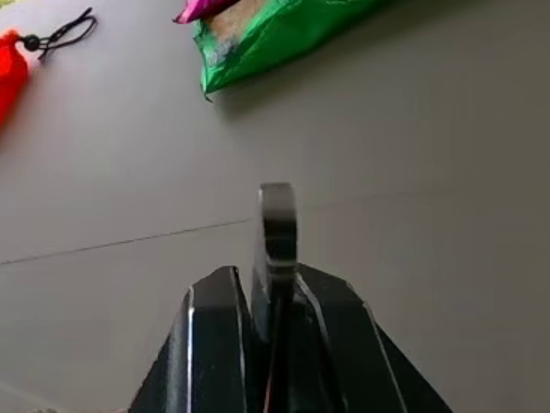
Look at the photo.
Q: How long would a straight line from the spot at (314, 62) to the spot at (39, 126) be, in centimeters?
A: Approximately 24.7 centimeters.
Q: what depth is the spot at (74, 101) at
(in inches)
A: Approximately 19.1 inches.
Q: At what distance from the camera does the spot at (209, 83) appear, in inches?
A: Approximately 15.1 inches.
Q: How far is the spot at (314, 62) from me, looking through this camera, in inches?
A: Approximately 15.2 inches.
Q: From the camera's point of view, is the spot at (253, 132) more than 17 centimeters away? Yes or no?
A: Yes.
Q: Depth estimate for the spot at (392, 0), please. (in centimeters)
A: Approximately 38.6 centimeters.
